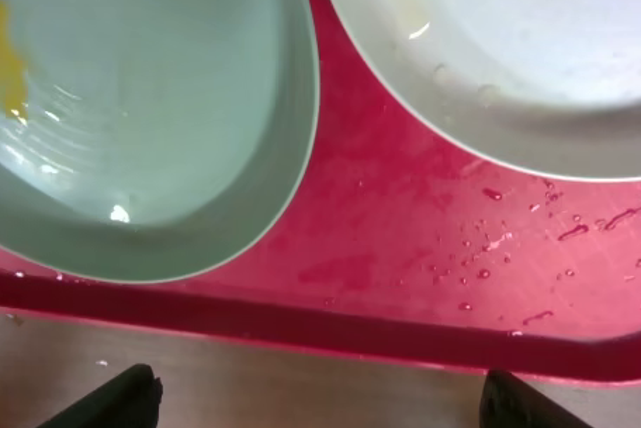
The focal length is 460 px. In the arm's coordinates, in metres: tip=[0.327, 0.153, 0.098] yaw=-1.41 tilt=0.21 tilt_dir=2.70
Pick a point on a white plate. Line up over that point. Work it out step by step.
White plate: pixel (546, 55)
Where the gripper would land: (349, 161)
Offset right in the picture ≈ 0.062 m
Offset up in the picture ≈ 0.045 m
Picture right, in the arm's axes = (cos(yaw), sin(yaw)) = (cos(-1.41), sin(-1.41)) = (0.160, -0.987)
Picture up, in the arm's axes = (-sin(yaw), cos(yaw)) = (0.987, 0.160)
Move = offset right × picture right + offset up × picture up = 0.062 × (0.160, -0.987) + 0.045 × (0.987, 0.160) = (0.054, -0.054) m
Target = tip + move = (0.327, 0.153) + (0.054, -0.054) = (0.381, 0.099) m
Length of the move = √(0.054² + (-0.054)²) = 0.076 m
Already lined up (within 0.02 m)? 0.076 ≥ 0.02, so no
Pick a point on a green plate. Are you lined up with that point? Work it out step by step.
Green plate: pixel (110, 110)
Where the gripper would land: (349, 161)
Offset right in the picture ≈ -0.097 m
Offset up in the picture ≈ 0.016 m
Picture right, in the arm's axes = (cos(yaw), sin(yaw)) = (cos(-1.41), sin(-1.41)) = (0.160, -0.987)
Picture up, in the arm's axes = (-sin(yaw), cos(yaw)) = (0.987, 0.160)
Move = offset right × picture right + offset up × picture up = -0.097 × (0.160, -0.987) + 0.016 × (0.987, 0.160) = (0.000, 0.098) m
Target = tip + move = (0.327, 0.153) + (0.000, 0.098) = (0.327, 0.251) m
Length of the move = √(0.000² + 0.098²) = 0.098 m
Lined up (within 0.02 m)? 0.098 ≥ 0.02, so no
